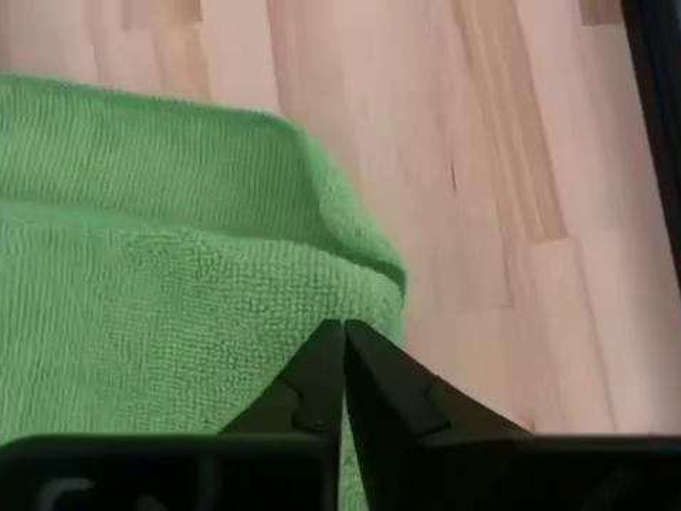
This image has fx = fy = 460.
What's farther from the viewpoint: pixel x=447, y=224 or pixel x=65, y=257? pixel x=447, y=224
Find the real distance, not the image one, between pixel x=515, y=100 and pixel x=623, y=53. 4.8 centimeters
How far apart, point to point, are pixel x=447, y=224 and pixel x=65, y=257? 12.3 centimeters
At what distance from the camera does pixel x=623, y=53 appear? 17.9 centimeters
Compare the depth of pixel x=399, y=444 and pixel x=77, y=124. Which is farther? pixel x=77, y=124
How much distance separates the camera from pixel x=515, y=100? 17.0 centimeters
